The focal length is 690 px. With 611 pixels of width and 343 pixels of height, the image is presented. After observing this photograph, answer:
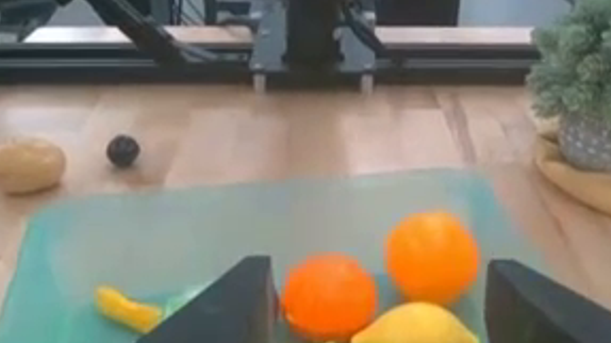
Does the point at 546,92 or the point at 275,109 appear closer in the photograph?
the point at 546,92

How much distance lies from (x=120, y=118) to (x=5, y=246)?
7.85 inches

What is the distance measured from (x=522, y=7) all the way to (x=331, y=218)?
11.050 ft

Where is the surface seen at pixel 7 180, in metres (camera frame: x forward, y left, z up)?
(0.505, 0.216, -0.006)

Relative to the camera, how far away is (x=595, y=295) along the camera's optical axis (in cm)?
41.3

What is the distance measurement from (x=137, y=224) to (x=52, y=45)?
0.41 m

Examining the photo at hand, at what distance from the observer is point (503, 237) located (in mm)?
381

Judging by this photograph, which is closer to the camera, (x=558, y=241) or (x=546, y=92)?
(x=558, y=241)

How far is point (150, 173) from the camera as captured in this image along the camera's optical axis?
0.55m

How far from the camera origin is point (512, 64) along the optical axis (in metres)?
0.70

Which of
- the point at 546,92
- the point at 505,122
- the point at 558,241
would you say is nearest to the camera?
the point at 558,241

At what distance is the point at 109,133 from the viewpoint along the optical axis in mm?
607

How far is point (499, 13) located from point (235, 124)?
3.04 meters

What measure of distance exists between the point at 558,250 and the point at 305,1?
0.35 m

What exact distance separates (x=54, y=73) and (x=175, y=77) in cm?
12.2

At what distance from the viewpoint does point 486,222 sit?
1.305ft

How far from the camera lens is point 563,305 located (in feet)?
0.28

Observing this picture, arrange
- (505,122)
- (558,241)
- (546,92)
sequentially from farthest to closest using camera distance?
(505,122), (546,92), (558,241)

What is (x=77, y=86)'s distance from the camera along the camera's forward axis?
70.3 cm

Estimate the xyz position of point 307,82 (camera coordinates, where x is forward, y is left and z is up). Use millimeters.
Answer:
(684, -3, 88)

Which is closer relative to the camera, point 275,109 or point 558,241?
point 558,241

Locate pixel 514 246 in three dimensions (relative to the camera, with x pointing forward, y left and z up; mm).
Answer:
(371, -114, -40)

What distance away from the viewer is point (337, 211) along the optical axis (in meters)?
0.41
